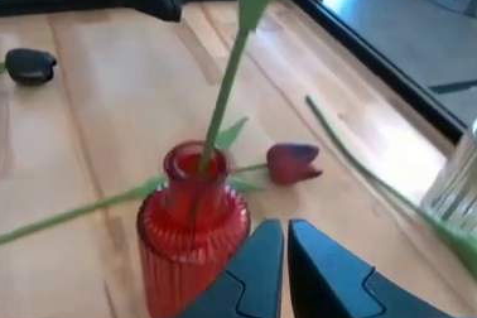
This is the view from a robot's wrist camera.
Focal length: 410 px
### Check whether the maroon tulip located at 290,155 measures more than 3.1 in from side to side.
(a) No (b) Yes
a

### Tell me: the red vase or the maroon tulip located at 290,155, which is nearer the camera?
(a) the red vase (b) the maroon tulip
a

